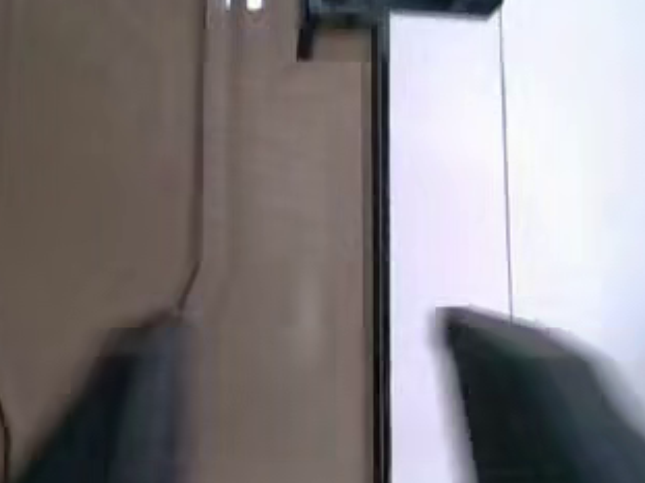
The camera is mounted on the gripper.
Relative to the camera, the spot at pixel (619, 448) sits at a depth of 72 millimeters.
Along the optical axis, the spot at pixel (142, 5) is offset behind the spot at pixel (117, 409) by 90 millimeters.
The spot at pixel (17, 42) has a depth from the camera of 146 millimeters.
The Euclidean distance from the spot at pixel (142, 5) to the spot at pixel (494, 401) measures 113 millimeters.
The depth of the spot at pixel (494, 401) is 82 millimeters.
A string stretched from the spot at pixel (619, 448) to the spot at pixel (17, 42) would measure 122 millimeters.
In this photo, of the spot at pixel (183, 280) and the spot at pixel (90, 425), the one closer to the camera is the spot at pixel (90, 425).
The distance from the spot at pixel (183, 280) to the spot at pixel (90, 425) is 74 millimeters.
